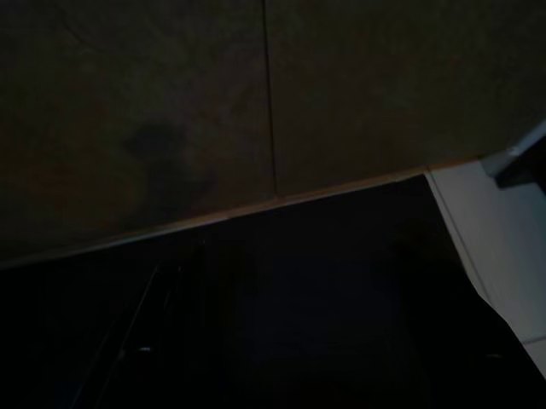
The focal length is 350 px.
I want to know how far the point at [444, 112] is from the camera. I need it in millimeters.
595 mm
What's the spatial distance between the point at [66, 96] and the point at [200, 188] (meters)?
0.282 m
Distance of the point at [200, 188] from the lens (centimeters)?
62.2 cm
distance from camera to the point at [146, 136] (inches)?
18.1 in
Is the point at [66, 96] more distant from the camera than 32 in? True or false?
false
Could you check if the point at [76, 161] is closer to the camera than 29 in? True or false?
true
